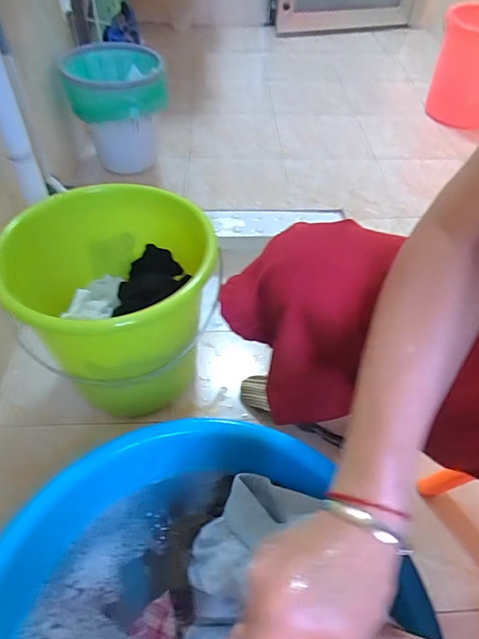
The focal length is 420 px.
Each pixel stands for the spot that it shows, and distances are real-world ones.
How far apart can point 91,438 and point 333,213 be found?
849mm

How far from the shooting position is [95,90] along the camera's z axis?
0.97m

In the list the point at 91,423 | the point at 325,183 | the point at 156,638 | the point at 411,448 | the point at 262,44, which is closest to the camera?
the point at 411,448

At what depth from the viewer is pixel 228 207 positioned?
1.20 metres

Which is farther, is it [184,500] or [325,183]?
[325,183]

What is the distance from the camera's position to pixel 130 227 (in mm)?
742

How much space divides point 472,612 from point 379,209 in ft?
3.07

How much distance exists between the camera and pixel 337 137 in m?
1.40

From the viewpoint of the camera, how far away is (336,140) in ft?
4.56

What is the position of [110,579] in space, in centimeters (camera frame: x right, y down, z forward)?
(-16.1, 32.6, 52.8)

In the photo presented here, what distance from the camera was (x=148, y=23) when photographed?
1717 millimetres

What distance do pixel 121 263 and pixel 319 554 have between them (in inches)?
25.70

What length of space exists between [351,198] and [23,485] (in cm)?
107.0

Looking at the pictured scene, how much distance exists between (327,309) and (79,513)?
446 millimetres

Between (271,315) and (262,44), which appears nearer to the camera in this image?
(271,315)

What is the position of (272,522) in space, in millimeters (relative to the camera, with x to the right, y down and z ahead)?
(33, 207, 428)

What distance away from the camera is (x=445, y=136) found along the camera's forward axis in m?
1.41

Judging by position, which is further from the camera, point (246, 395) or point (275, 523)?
point (246, 395)

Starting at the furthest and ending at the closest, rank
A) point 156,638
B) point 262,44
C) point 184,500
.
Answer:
1. point 262,44
2. point 184,500
3. point 156,638

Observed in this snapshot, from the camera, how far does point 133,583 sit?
0.53 meters

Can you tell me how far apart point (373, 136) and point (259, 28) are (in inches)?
41.17

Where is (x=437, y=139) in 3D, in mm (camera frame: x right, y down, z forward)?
(661, -600, 1405)

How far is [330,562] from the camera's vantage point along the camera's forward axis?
0.820 ft
